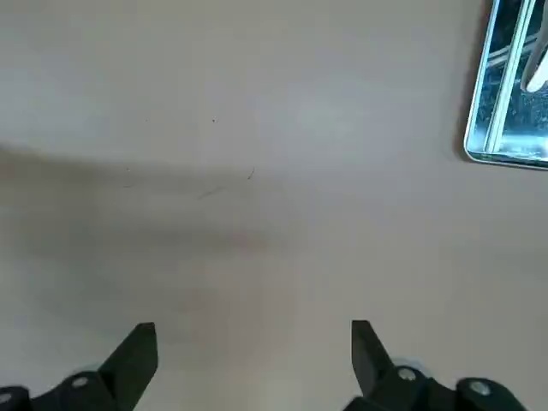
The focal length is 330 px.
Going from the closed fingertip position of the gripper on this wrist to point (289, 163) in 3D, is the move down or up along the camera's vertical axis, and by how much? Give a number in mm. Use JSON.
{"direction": "up", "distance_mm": 123}

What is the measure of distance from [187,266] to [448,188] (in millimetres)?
436

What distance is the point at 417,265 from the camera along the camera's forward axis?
0.540 m

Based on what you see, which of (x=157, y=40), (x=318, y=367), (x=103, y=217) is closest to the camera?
(x=157, y=40)

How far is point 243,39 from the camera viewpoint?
48.5 cm

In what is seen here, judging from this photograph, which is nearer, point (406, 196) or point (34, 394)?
point (406, 196)

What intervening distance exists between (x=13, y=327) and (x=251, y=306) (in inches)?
16.19

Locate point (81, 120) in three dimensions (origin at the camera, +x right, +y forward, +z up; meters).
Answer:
(-0.298, 0.507, 0.134)

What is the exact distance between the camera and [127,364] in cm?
11.2

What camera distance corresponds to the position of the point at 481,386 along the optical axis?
3.51 inches

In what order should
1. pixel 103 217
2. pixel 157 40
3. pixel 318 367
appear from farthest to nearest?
pixel 318 367 → pixel 103 217 → pixel 157 40

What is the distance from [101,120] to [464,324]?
67.6cm

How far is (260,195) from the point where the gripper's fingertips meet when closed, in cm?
37.5

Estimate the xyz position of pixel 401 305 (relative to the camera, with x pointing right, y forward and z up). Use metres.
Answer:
(0.210, 0.551, -0.164)

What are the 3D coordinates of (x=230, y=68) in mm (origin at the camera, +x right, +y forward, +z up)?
(-66, 492, 206)

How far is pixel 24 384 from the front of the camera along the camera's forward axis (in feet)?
1.906

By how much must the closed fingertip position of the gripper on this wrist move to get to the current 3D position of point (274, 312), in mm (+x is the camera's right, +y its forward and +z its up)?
(7, 401, -123)

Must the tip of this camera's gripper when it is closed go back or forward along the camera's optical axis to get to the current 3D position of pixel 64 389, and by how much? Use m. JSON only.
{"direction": "back", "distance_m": 0.062}

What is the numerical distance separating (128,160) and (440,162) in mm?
485

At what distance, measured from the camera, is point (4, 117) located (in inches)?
19.97

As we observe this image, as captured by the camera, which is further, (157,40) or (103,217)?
(103,217)

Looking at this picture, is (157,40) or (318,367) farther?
(318,367)

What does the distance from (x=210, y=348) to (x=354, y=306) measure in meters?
0.256

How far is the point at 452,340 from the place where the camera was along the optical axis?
0.561 metres

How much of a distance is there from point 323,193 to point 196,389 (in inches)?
16.08

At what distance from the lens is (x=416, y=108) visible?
0.499 meters

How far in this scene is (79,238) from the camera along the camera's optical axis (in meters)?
0.539
